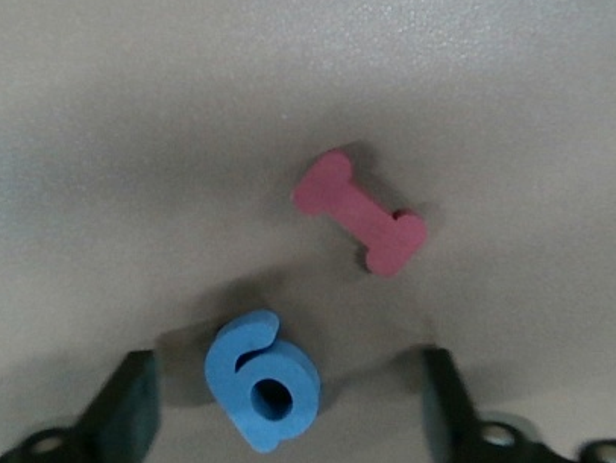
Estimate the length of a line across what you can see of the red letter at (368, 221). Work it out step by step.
True span ≈ 3.2 cm
Edges: (309, 169), (411, 258)
Apparent span = √((411 − 309)² + (258 − 169)²) = 135 px
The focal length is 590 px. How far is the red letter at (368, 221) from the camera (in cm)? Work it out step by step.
Depth = focal length × true span ÷ apparent span = 590 × 3.2 ÷ 135 = 14.0 cm
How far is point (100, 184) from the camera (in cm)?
14.7
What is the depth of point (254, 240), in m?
0.15
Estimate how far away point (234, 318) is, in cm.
15.2
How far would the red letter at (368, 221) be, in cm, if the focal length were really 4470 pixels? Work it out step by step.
Depth = focal length × true span ÷ apparent span = 4470 × 3.2 ÷ 135 = 106.0 cm
